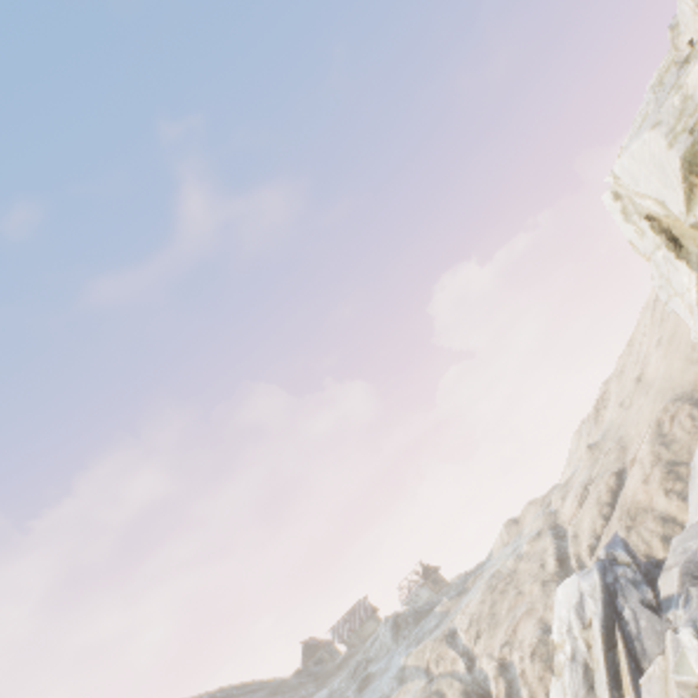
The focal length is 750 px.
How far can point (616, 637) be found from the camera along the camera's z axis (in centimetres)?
2421

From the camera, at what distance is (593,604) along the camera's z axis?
84.0ft

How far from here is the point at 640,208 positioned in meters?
24.5

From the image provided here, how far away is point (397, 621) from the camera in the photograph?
74337 millimetres

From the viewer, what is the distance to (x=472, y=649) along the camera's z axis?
155 feet

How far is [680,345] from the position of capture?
167ft

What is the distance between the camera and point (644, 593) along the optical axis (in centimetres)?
2349

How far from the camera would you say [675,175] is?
2031 cm

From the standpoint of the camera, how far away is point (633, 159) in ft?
74.6

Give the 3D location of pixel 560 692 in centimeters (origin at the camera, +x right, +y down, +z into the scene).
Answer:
(868, 1410, 2860)
